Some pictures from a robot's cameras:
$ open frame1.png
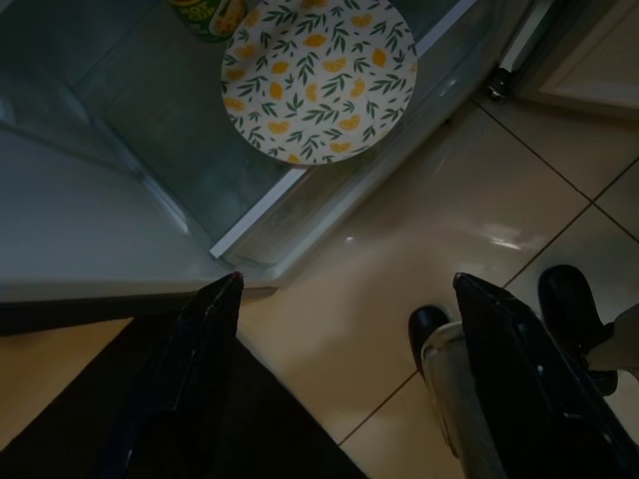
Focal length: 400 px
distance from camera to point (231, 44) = 0.283 m.
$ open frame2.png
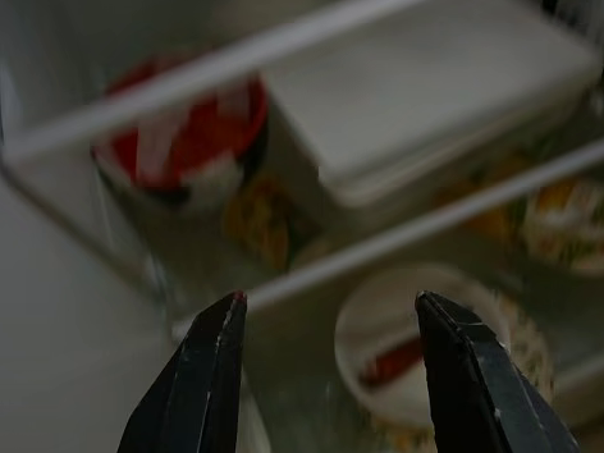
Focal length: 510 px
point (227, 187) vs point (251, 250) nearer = Point (227, 187).
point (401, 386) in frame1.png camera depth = 0.536 m.
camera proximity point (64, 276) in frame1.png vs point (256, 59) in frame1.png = Point (64, 276) in frame1.png.
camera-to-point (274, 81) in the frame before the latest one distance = 0.280 m.
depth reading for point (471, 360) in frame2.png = 0.081 m.
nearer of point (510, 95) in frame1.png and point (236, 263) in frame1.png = Point (236, 263) in frame1.png.
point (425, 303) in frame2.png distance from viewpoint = 0.105 m.
